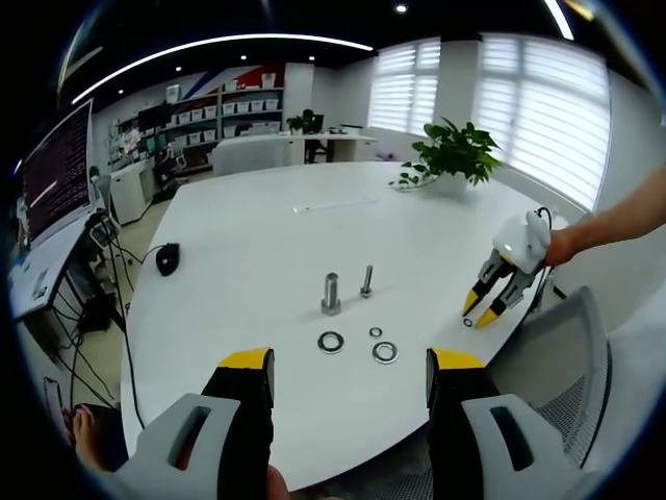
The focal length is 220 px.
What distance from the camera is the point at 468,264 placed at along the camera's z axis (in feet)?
1.54

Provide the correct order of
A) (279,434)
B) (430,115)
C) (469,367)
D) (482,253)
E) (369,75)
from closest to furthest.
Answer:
(469,367)
(279,434)
(482,253)
(430,115)
(369,75)

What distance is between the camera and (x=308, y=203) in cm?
68.2

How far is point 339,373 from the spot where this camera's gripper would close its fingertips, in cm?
16.4

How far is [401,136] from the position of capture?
3.19m

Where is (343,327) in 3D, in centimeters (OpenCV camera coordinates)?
(0.1, 10.7, 31.3)

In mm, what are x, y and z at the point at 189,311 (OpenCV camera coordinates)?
(-258, 96, 297)

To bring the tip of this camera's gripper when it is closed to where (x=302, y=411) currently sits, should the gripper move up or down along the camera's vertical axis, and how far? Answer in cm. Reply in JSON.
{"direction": "down", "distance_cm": 12.2}

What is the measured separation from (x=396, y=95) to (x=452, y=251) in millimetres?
3743

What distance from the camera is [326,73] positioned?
398.0 centimetres

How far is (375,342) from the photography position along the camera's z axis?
0.968 ft

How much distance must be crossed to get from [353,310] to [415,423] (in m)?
0.20

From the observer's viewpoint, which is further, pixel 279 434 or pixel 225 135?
pixel 225 135

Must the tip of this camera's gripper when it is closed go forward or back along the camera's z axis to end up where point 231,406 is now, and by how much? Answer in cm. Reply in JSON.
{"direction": "back", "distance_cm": 5.9}

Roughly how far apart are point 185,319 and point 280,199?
1.682ft

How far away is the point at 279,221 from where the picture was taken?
572 millimetres

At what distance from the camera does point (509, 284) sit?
0.27 m

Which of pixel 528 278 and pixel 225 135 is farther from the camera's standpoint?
pixel 225 135

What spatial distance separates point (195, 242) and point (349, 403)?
1.635 feet

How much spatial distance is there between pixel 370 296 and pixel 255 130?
15.490 feet

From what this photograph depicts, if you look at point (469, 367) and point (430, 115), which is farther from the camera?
point (430, 115)

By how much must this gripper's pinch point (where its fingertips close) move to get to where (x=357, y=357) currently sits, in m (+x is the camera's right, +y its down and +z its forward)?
(0.016, 0.079, 0.157)

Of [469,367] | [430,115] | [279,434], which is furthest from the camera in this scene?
[430,115]

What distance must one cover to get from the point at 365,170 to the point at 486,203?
664 millimetres

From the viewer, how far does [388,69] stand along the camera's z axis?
113.66 inches

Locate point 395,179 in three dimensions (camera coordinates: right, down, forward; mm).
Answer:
(259, -370, 1018)

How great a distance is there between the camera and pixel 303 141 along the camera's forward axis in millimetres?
2585
